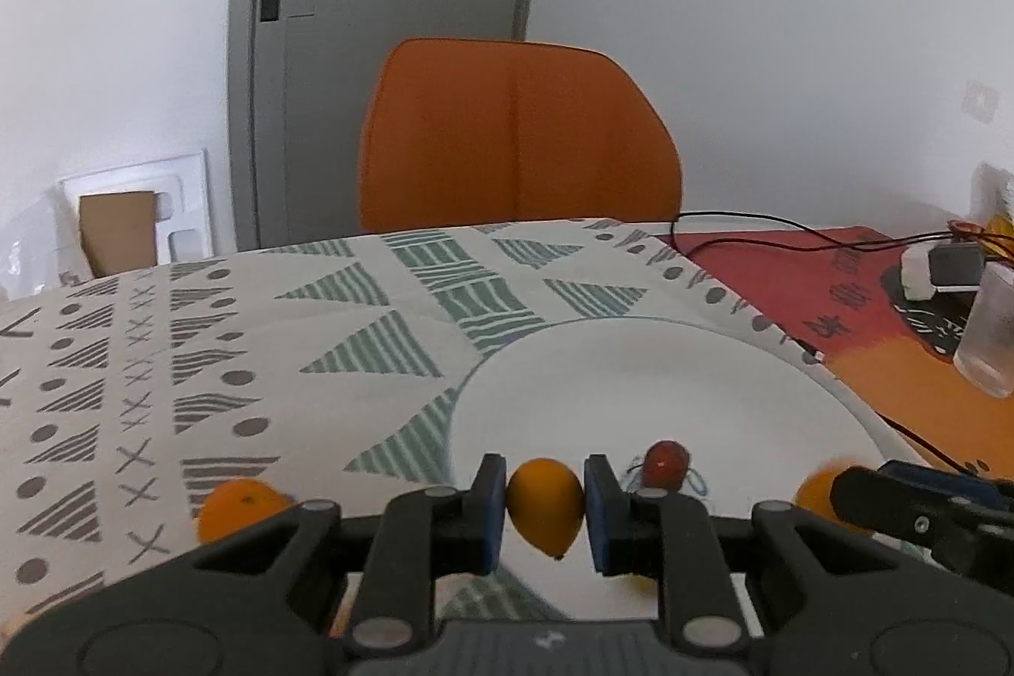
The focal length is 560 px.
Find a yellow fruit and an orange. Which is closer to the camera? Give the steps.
Yellow fruit: at (543, 490), depth ≈ 13.1 cm
Orange: at (236, 503), depth ≈ 17.9 cm
Comparison: 13.1 < 17.9
Answer: yellow fruit
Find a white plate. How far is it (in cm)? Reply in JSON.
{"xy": [610, 388], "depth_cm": 29.6}
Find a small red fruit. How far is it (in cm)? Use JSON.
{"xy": [665, 466], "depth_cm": 24.2}
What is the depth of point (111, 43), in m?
0.991
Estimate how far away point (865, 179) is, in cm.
79.0
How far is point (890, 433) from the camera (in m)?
0.299
